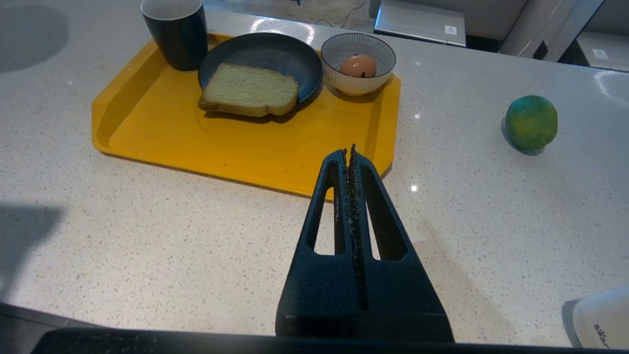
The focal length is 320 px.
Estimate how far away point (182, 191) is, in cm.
39.9
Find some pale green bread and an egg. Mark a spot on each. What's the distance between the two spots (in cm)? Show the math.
Pale green bread: at (249, 91), depth ≈ 46.3 cm
Egg: at (359, 65), depth ≈ 49.3 cm
Gap across the image ≈ 17.4 cm
Depth gap = 49.3 − 46.3 = 3.0 cm
Total distance = √(gap across the image² + depth gap²) = √(17.4² + 3.0²) = 17.7 cm
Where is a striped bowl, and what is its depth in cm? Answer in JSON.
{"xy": [348, 44], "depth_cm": 51.1}
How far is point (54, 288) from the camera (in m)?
0.33
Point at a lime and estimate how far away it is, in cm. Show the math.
Position in the image: (531, 113)
Opposite edges: (531, 95), (531, 149)
Size in the image = 149 − 95 = 54 px
Real size ≈ 7.6 cm
Distance = focal length × real size ÷ size in the image = 320 × 7.6 ÷ 54 = 45.0 cm
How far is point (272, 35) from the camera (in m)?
0.56
